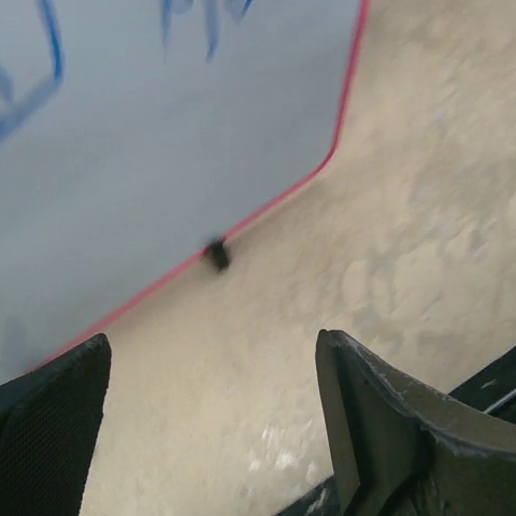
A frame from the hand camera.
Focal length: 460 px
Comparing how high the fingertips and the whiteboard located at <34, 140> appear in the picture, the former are lower.
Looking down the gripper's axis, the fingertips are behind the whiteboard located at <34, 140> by 6.5 centimeters.
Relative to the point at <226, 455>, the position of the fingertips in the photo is higher.
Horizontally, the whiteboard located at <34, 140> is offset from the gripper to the left.
